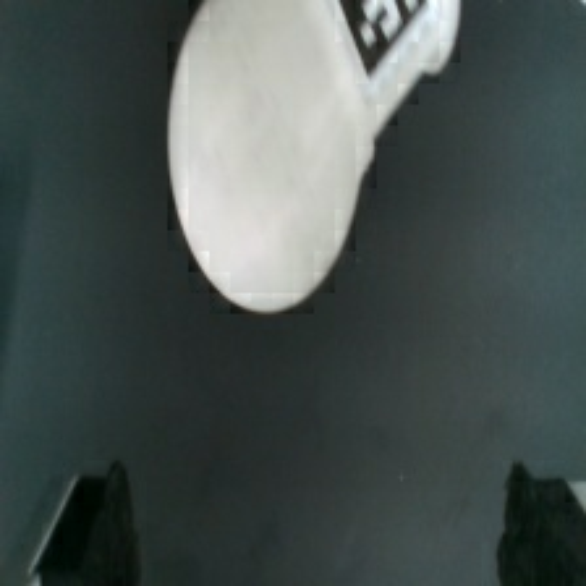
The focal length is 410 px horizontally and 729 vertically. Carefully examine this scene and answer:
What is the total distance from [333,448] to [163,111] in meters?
0.106

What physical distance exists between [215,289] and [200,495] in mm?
55

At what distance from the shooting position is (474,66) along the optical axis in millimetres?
159

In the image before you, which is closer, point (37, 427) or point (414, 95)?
point (414, 95)

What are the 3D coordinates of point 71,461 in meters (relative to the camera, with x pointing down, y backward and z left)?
(0.043, -0.185, 0.100)

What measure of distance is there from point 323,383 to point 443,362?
0.168 ft

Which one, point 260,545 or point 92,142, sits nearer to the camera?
point 92,142

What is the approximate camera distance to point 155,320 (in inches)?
6.89

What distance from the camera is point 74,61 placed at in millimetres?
161

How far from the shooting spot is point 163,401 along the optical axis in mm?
180

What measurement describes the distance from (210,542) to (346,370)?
7.7 centimetres

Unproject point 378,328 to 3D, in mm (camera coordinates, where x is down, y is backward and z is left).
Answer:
(9, -174, -34)

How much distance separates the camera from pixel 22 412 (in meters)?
0.182

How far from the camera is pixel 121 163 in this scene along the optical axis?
16.6 cm

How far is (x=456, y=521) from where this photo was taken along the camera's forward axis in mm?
186

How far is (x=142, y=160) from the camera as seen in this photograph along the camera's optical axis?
166mm

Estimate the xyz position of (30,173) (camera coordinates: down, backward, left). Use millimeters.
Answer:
(-26, -168, 108)

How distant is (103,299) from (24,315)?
0.034m

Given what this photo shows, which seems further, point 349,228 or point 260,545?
point 260,545

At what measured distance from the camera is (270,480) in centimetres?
18.5

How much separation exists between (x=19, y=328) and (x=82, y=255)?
3.5cm
